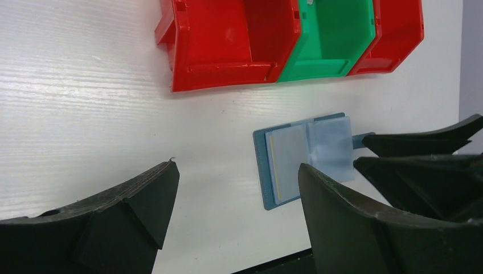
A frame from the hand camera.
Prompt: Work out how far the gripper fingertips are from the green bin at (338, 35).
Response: approximately 10.7 inches

